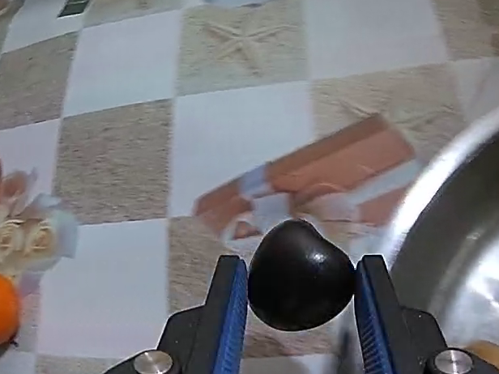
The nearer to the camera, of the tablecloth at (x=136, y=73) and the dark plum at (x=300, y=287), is the dark plum.
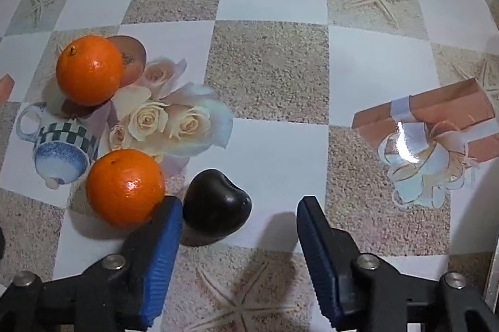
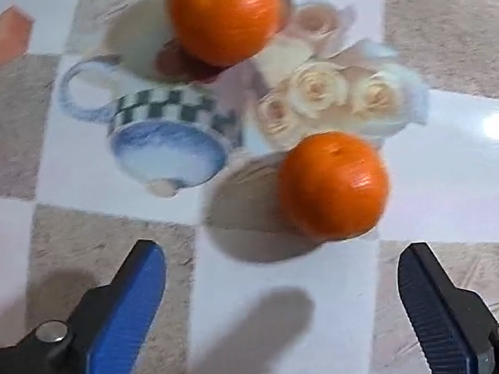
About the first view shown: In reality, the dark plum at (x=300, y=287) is 26 mm wide.
